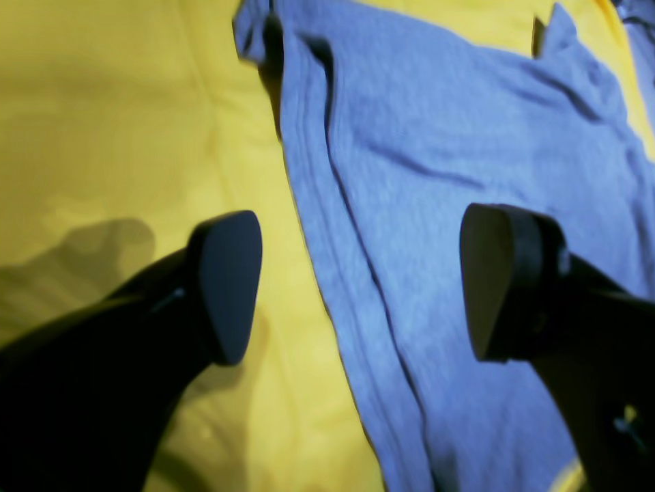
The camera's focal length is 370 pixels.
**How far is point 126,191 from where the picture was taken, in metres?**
0.204

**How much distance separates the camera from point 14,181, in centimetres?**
18.6

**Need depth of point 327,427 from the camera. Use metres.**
0.220

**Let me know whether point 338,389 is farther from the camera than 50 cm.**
No

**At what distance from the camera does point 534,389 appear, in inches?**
12.2

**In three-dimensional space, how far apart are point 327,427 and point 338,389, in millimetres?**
22

